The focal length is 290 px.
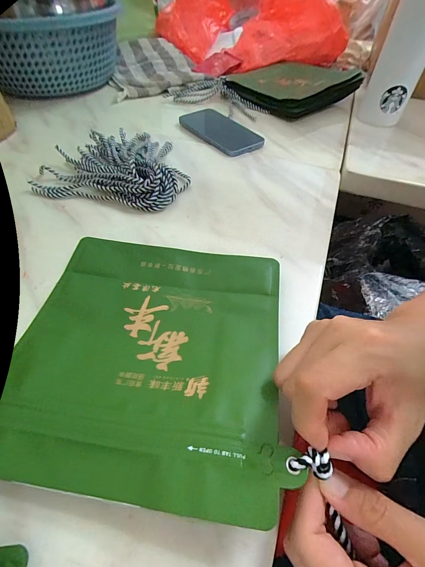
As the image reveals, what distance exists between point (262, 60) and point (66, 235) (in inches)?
24.53

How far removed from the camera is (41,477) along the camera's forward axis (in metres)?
0.161

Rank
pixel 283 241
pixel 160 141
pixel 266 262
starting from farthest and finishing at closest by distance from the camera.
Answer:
pixel 160 141 > pixel 283 241 > pixel 266 262

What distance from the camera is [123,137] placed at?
40.2 cm

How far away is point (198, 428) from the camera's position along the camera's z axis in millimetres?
169

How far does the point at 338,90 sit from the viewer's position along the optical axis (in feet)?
1.710

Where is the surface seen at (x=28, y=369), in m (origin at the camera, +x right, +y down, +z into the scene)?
(-0.130, 0.061, 0.201)

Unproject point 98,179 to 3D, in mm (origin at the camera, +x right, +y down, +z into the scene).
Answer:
(-136, -124, 341)

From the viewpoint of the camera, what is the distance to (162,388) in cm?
19.3

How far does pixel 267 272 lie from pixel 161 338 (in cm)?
11.1

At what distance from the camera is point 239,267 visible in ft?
0.876

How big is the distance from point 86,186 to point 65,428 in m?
0.269

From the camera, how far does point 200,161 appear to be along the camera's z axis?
1.332 ft

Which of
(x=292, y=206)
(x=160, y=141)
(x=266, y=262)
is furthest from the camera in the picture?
(x=160, y=141)

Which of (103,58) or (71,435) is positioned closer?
(71,435)

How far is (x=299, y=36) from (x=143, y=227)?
2.187 ft

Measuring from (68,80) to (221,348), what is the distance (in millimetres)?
565

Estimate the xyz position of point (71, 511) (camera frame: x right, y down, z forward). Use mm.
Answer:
(-81, 131, 164)

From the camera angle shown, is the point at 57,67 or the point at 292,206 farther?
the point at 57,67

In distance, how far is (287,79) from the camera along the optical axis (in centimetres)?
57.4

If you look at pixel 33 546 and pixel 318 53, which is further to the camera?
pixel 318 53

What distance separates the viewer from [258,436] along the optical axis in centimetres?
16.4
